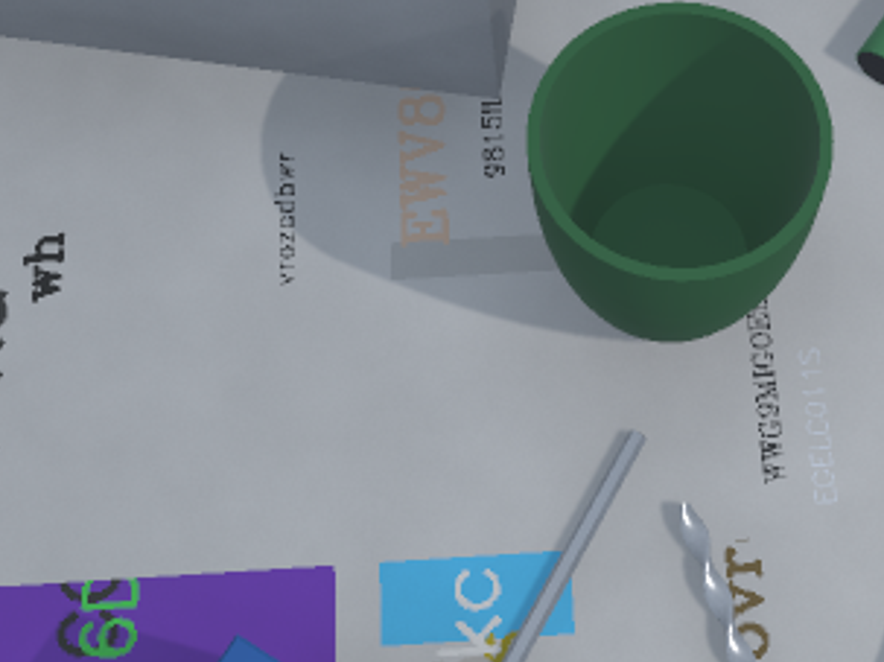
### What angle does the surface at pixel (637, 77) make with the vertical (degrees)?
5

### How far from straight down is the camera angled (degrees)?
19

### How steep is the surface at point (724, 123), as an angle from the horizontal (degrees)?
80

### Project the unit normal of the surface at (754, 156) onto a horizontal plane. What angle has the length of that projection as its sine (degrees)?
79

